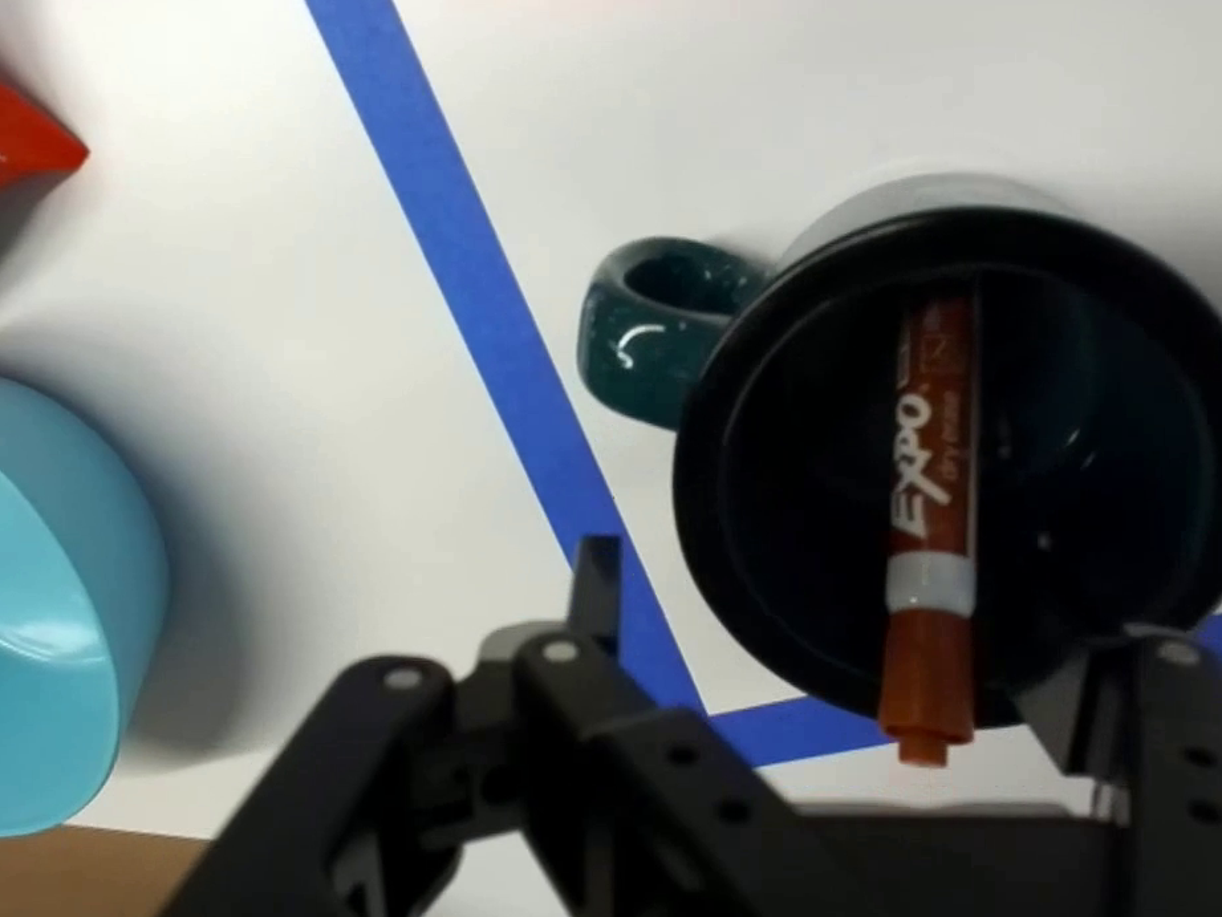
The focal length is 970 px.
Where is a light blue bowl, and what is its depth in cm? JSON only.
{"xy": [108, 531], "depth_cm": 30.0}
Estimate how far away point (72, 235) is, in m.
0.305
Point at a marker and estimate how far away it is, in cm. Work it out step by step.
Location: (926, 531)
Edge pixels: (925, 765), (929, 300)
Apparent size = √((929 - 925)² + (765 - 300)²) = 465 px
Physical size ≈ 9.7 cm
Depth = focal length · physical size / apparent size = 970 · 9.7 / 465 = 20.2 cm
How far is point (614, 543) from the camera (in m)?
0.155
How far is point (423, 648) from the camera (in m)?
0.342
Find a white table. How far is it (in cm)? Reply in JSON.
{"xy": [320, 332], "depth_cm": 29.9}
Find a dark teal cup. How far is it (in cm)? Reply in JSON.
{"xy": [959, 231], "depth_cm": 16.2}
